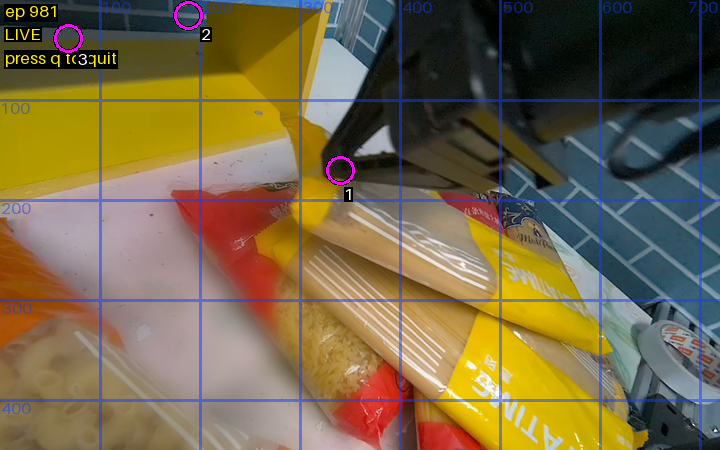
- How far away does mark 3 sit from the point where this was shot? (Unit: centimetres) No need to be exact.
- Around 38 cm
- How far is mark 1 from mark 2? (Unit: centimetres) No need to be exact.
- Around 50 cm
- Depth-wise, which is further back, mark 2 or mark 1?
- Mark 2
